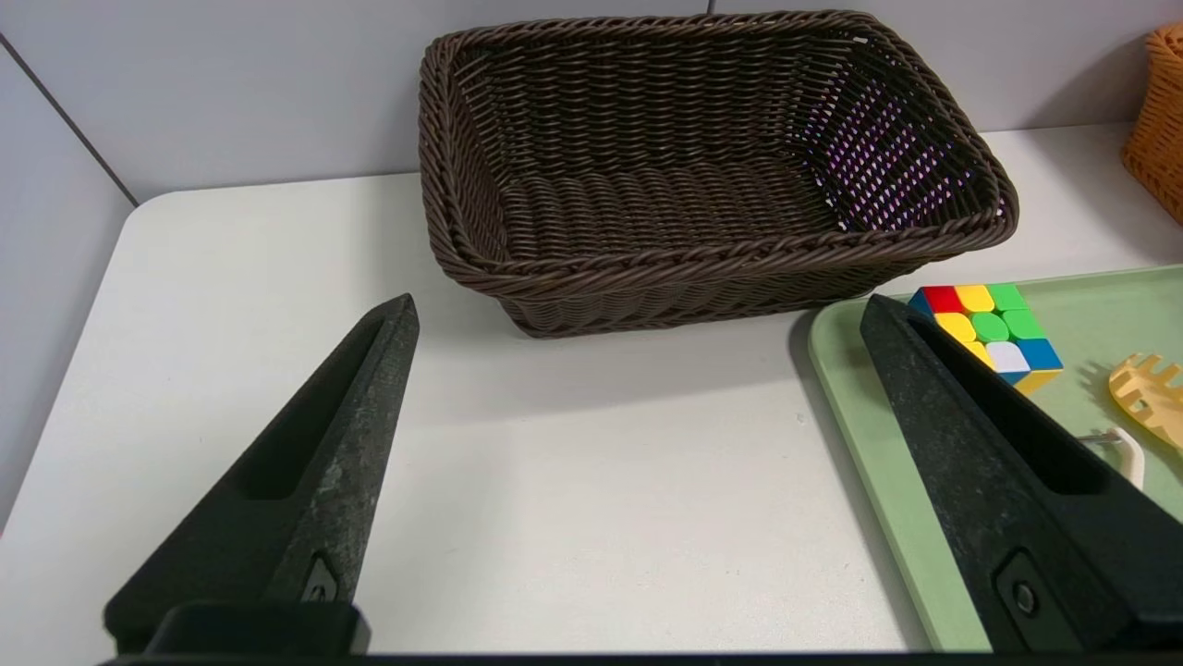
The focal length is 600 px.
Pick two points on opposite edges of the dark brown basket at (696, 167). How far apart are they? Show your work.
Real size ≈ 29.9 cm
Edge pixels: (423, 189), (981, 140)
Size in pixels = sqrt((981 - 423)^2 + (189 - 140)^2) = 560 px
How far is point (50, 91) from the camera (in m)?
0.355
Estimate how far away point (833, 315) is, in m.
0.363
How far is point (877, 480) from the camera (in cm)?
30.7
